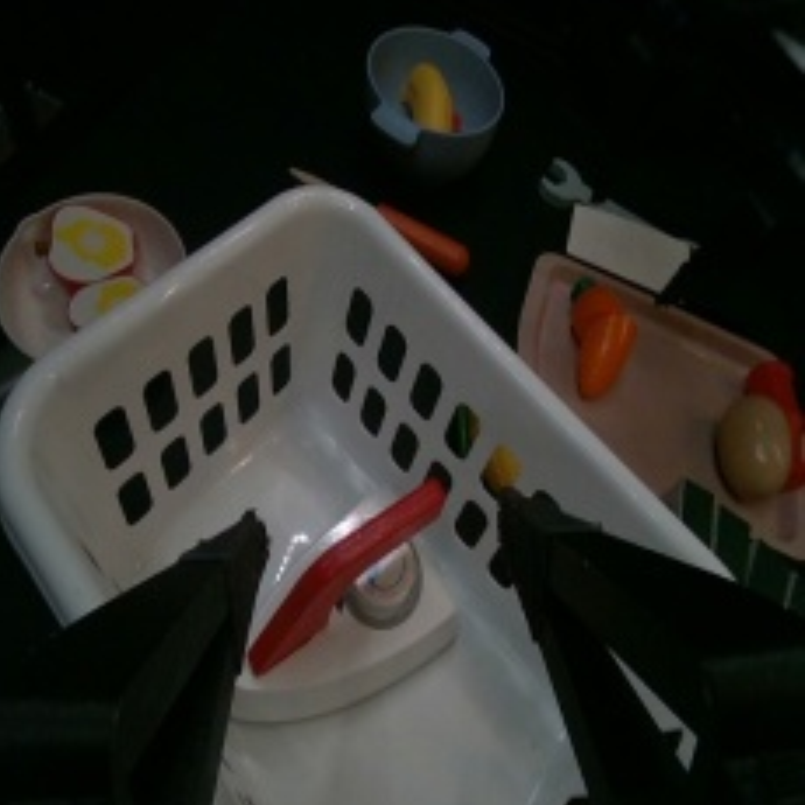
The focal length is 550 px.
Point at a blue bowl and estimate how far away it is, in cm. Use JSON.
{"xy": [474, 89], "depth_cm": 49.3}
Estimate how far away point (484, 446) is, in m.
0.277
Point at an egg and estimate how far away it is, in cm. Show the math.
Pixel: (85, 257)
Endpoints: (85, 282), (100, 210)
Apparent size = sqrt((100 - 85)**2 + (282 - 210)**2) = 74 px
Real size ~ 4.6 cm
Depth = focal length * real size / apparent size = 550 * 4.6 / 74 = 34.2 cm
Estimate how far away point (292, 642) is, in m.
0.255
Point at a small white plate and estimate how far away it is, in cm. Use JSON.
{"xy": [337, 649], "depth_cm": 27.0}
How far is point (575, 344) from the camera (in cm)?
42.9
